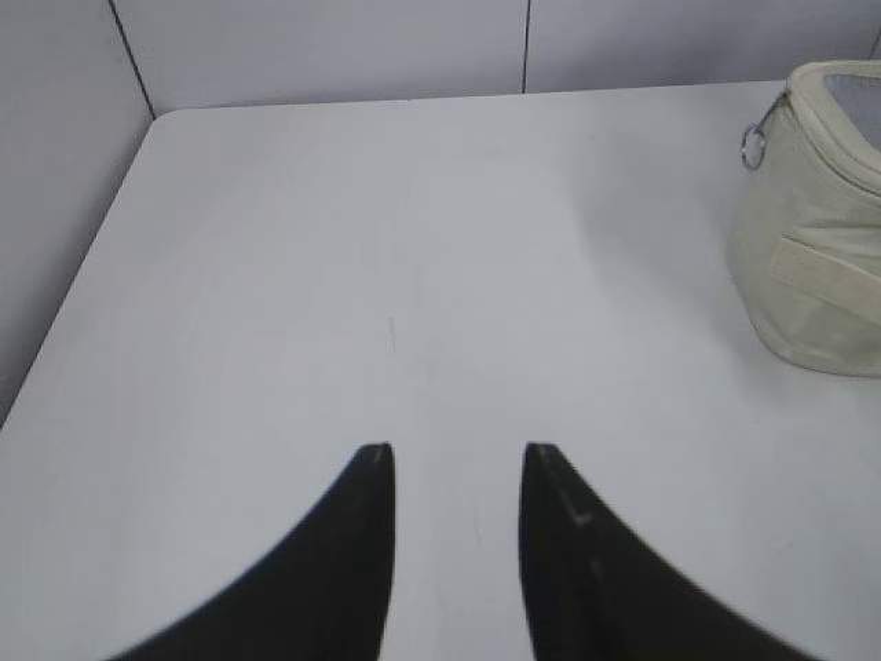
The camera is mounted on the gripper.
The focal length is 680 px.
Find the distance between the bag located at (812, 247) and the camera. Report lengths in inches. The bag located at (812, 247) appears at a camera distance of 15.9 inches.
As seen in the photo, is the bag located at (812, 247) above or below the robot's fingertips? In the photo, the bag located at (812, 247) is above the robot's fingertips.
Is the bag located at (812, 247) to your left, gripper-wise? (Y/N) N
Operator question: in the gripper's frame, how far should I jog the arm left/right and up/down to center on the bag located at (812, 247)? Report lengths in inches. The alignment correction needed for the bag located at (812, 247) in the gripper's own frame is 8.5 inches to the right and 1.4 inches down.
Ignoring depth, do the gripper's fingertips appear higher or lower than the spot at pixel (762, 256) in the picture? The gripper's fingertips are lower in the picture.
